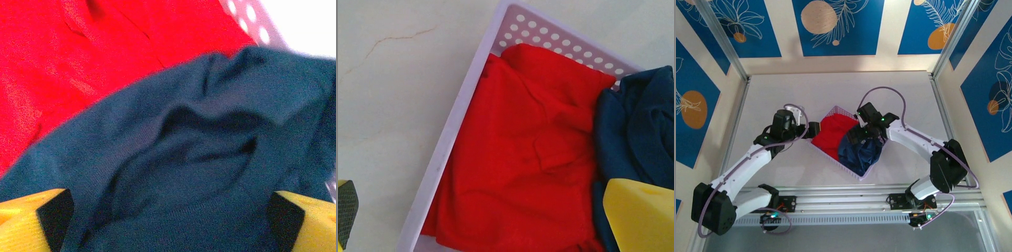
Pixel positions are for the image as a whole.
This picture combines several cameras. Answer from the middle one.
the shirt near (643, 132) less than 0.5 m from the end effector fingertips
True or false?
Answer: true
